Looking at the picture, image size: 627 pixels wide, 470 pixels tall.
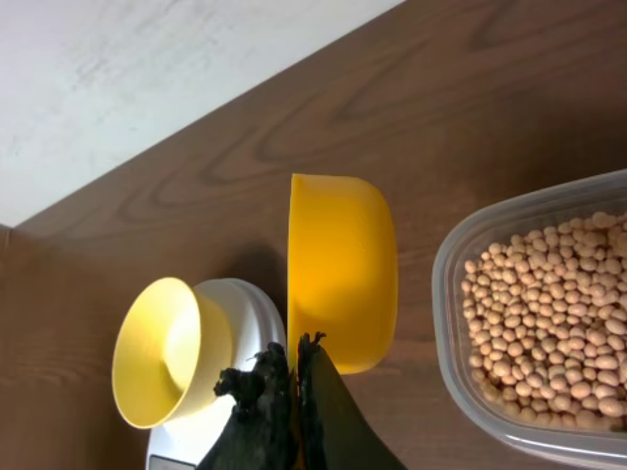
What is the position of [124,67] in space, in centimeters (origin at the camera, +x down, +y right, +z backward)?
(-20.5, -23.0, -49.7)

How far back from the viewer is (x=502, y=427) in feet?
0.622

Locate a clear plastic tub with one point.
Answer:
(448, 353)

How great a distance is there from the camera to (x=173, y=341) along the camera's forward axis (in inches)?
14.94

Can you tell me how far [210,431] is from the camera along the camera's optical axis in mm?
339

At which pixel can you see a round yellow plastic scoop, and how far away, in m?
[340,266], 0.112 m

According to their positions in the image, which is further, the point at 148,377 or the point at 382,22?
the point at 382,22

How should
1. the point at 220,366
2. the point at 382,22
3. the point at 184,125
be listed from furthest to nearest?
1. the point at 184,125
2. the point at 382,22
3. the point at 220,366

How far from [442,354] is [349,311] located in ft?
0.398

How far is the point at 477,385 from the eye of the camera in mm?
210

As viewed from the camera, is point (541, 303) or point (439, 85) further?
point (439, 85)

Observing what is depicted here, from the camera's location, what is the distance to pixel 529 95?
314mm

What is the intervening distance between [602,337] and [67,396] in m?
0.601

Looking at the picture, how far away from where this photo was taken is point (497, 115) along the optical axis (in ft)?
1.062

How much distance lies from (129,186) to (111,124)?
0.098 m

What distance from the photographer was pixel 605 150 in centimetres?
27.3

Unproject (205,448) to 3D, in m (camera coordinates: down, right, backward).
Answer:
(0.177, -0.089, -0.344)

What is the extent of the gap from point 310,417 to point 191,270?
43.0 centimetres

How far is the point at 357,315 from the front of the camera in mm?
111
